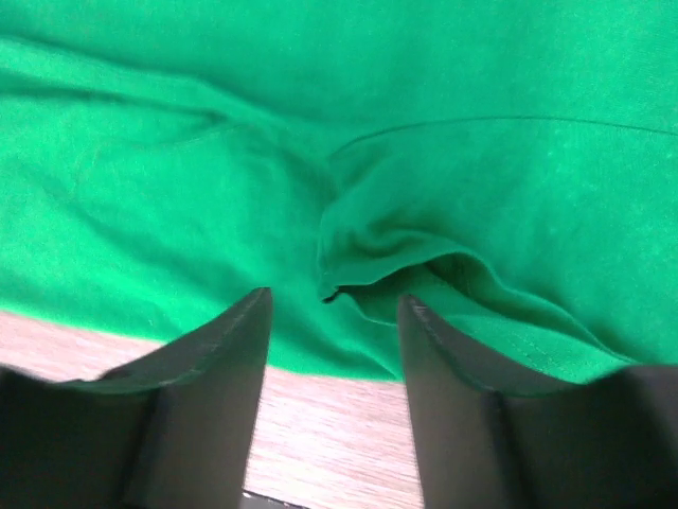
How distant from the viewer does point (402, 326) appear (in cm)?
13.5

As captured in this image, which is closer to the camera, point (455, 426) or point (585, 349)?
point (455, 426)

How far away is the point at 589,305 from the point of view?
173mm

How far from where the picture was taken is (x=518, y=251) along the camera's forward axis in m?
0.17

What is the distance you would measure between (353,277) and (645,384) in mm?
142

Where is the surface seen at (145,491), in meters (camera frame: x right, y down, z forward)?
(-0.029, 0.035, 0.061)

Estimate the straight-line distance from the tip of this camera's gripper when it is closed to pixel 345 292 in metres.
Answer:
0.03

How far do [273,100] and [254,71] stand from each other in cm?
1.4

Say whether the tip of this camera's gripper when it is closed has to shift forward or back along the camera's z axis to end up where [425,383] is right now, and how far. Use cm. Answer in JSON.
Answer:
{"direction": "back", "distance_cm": 5.2}

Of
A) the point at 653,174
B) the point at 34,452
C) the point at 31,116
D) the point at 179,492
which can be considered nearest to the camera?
the point at 34,452

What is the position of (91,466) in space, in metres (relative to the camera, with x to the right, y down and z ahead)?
(-0.029, 0.025, 0.048)

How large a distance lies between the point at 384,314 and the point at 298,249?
0.05m

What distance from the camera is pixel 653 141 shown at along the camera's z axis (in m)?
0.16

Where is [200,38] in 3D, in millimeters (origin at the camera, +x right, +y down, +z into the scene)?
(-58, -89, 170)

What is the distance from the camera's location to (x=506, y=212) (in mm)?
171

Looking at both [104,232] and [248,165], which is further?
[104,232]

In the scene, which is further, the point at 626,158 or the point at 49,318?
the point at 49,318

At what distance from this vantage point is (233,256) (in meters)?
0.20

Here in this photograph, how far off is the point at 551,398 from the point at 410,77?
149 millimetres

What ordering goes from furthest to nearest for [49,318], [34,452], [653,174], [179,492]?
[49,318] > [653,174] > [179,492] > [34,452]

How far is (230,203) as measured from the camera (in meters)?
0.19

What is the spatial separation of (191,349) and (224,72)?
5.05 inches

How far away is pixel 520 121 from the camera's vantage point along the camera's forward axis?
16.3 cm

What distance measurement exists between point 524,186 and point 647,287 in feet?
0.22

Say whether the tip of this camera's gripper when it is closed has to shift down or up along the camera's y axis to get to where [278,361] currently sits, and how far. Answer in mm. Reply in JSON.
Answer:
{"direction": "down", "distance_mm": 33}

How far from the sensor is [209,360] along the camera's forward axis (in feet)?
0.27

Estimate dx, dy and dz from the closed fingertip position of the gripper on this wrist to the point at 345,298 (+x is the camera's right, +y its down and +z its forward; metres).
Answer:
(0.005, 0.001, 0.033)
